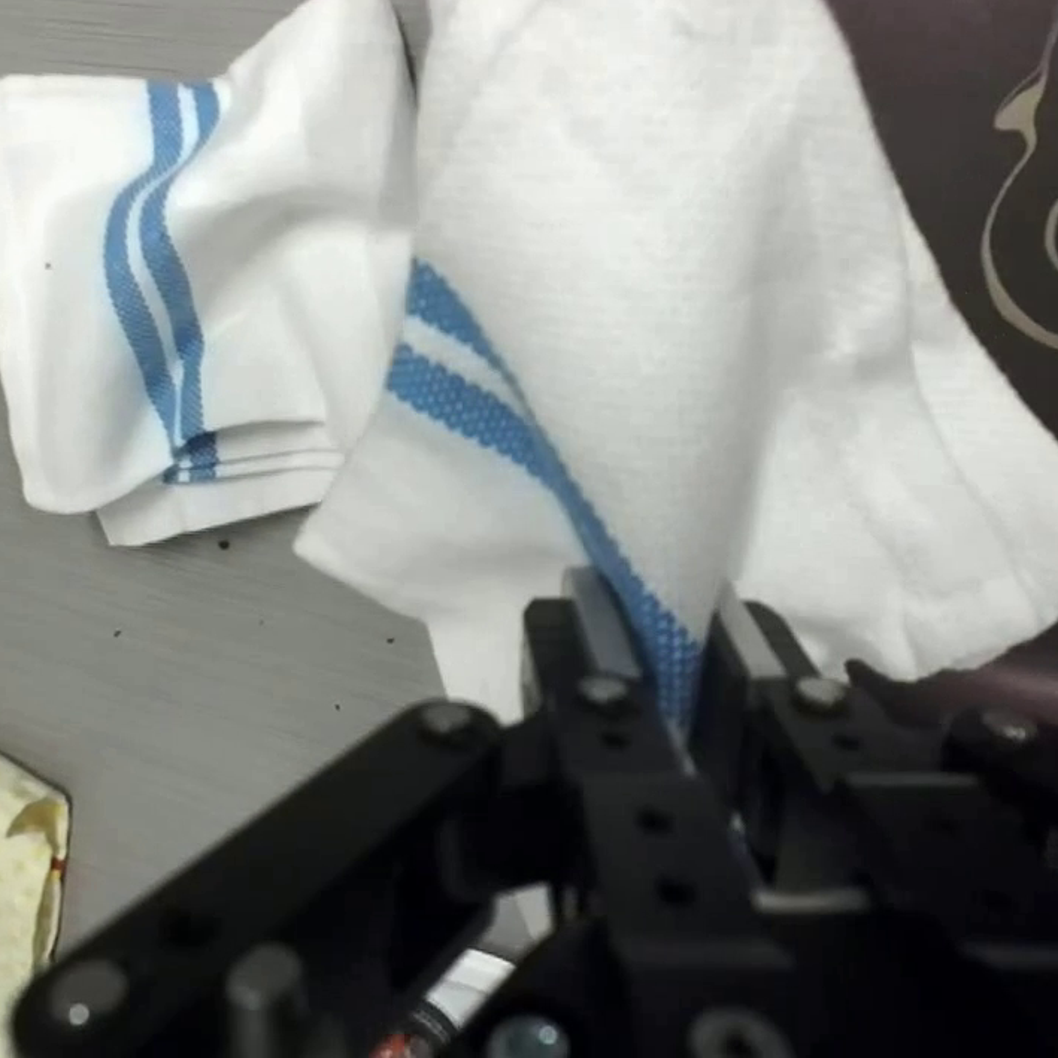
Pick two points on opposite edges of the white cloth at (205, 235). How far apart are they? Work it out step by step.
True size ~ 14.4 cm
Endpoints: (178, 84), (257, 514)
Apparent size = sqrt((257 - 178)**2 + (514 - 84)**2) = 437 px
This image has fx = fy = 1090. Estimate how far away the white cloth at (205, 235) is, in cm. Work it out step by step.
Distance = focal length * true size / apparent size = 1090 * 14.4 / 437 = 35.9 cm
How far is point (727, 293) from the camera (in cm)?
14.9
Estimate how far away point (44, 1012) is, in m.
0.079
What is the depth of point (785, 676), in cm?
13.6
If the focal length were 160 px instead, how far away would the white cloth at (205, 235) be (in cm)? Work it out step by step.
Distance = focal length * true size / apparent size = 160 * 14.4 / 437 = 5.3 cm
